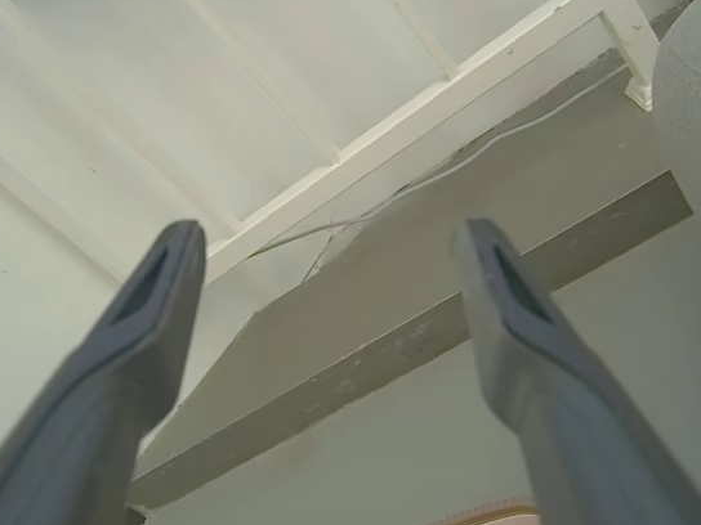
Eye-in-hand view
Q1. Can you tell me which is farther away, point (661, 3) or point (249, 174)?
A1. point (249, 174)

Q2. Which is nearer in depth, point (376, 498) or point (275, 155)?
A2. point (376, 498)

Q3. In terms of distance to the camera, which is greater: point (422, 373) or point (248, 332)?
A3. point (248, 332)

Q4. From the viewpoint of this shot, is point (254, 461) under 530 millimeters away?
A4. no

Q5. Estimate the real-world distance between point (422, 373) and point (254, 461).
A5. 301 millimeters

